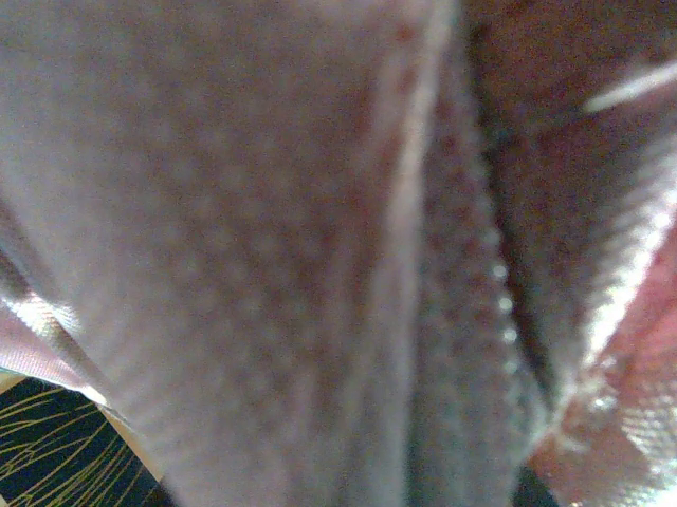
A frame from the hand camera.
From the look of it, the spot at <467, 424> is 0.094 metres from the camera.
The direct distance between the spot at <426, 413> and the spot at <467, 424> works out to 0.010 metres.
Measured point to point, the spot at <489, 459> and the spot at <47, 455> are 0.834 metres apart.
Looking at the spot at <426, 413> and the spot at <47, 455>, what sits nearer the lens is the spot at <426, 413>.
Looking through the camera, the spot at <489, 459> is about 0.061 metres away.
Of the spot at <281, 476> and the spot at <51, 410>, the more remote from the camera is the spot at <51, 410>.
The spot at <281, 476> lies at a distance from the spot at <101, 470> of about 0.785 metres.
From the look of it, the spot at <101, 470> is 0.672 metres from the camera.
